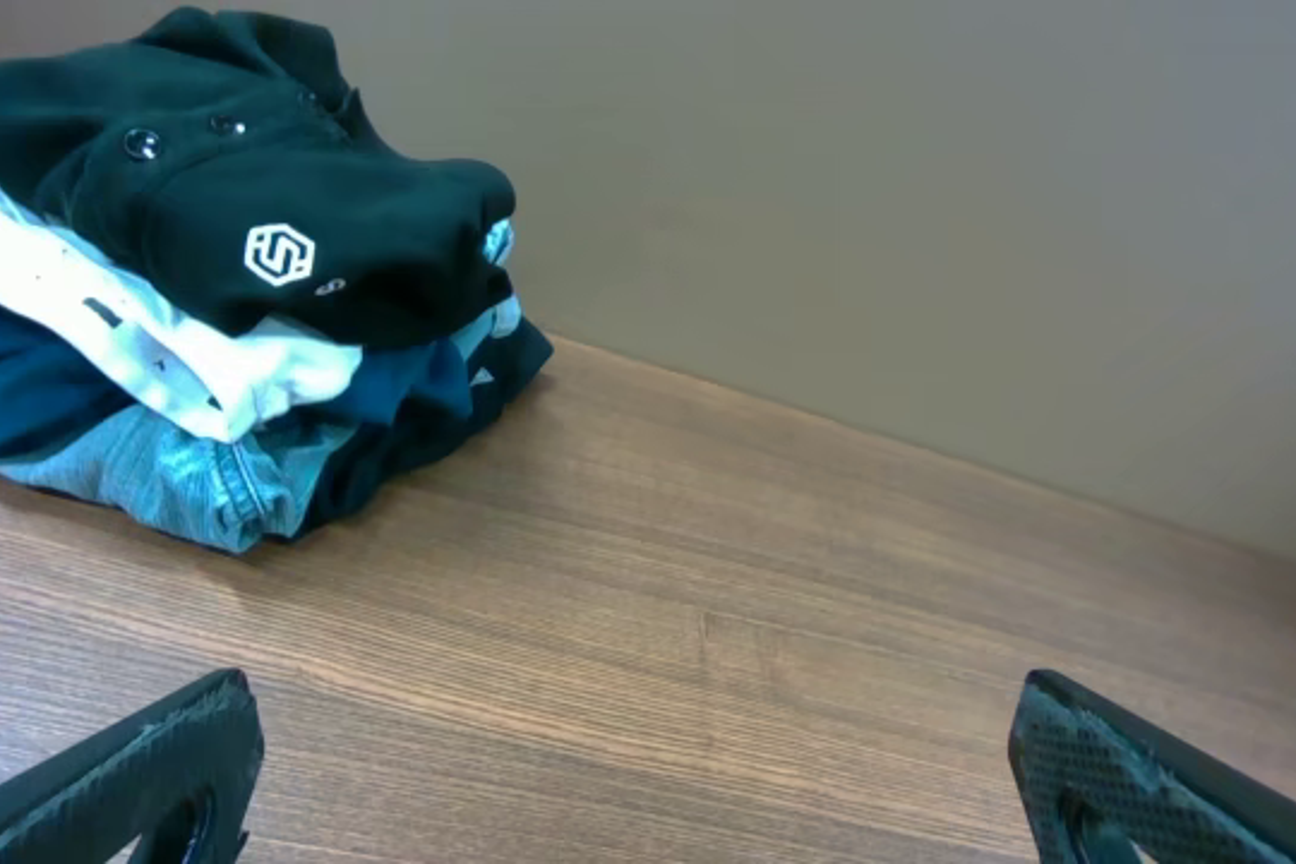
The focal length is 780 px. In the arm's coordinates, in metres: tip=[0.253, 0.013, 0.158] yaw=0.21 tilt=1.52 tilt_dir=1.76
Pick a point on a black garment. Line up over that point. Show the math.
Black garment: at (186, 140)
Going straight down, the gripper lands: below the image
Offset right in the image ~ -0.164 m
Offset up in the image ~ 0.225 m
Image right, in the arm's axes = (cos(yaw), sin(yaw)) = (cos(0.21), sin(0.21)) = (0.978, 0.208)
Image up, in the arm's axes = (-sin(yaw), cos(yaw)) = (-0.208, 0.978)
Move = offset right * image right + offset up * image up = -0.164 * (0.978, 0.208) + 0.225 * (-0.208, 0.978) = (-0.207, 0.186) m
New position = tip + move = (0.253, 0.013) + (-0.207, 0.186) = (0.046, 0.199) m
Distance to move = sqrt((-0.207)**2 + 0.186**2) = 0.278 m
Lined up already (within 0.02 m)? 0.278 >= 0.02, so no
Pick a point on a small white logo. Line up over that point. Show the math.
Small white logo: at (282, 250)
Going straight down, the gripper lands: below the image
Offset right in the image ~ -0.118 m
Offset up in the image ~ 0.200 m
Image right, in the arm's axes = (cos(yaw), sin(yaw)) = (cos(0.21), sin(0.21)) = (0.978, 0.208)
Image up, in the arm's axes = (-sin(yaw), cos(yaw)) = (-0.208, 0.978)
Move = offset right * image right + offset up * image up = -0.118 * (0.978, 0.208) + 0.200 * (-0.208, 0.978) = (-0.157, 0.171) m
New position = tip + move = (0.253, 0.013) + (-0.157, 0.171) = (0.096, 0.184) m
Distance to move = sqrt((-0.157)**2 + 0.171**2) = 0.232 m
Lined up already (within 0.02 m)? 0.232 >= 0.02, so no
